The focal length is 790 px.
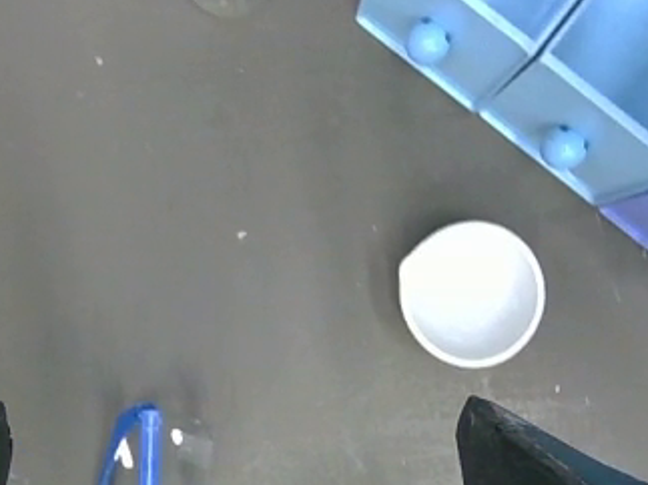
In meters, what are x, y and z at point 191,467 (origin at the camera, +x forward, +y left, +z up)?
(0.358, 0.063, -0.106)

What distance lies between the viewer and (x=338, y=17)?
39.3 cm

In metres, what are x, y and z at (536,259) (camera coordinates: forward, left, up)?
(0.395, -0.101, -0.009)

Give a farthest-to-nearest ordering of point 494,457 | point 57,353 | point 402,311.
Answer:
point 402,311, point 57,353, point 494,457

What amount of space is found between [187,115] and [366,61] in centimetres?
9.0

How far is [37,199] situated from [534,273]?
0.763 ft

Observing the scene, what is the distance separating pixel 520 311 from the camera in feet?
1.213

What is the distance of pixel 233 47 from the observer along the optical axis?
0.384 meters

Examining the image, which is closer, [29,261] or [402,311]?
[29,261]

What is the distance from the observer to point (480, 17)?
32.1 cm

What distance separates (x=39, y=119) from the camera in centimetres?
36.6

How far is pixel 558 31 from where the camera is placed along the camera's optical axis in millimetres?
330

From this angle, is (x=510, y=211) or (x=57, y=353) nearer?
(x=57, y=353)

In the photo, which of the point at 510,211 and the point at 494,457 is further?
the point at 510,211

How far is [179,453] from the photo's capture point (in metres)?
0.357

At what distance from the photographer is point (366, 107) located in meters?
0.390

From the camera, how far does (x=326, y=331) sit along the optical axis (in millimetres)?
376

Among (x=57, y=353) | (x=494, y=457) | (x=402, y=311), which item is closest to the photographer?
(x=494, y=457)

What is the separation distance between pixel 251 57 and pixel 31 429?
0.207 metres

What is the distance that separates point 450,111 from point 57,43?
0.191 meters

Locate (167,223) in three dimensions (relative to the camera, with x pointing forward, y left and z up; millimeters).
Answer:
(370, 75, 9)

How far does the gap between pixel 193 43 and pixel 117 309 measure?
0.435 feet

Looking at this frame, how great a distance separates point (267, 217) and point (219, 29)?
0.093 m
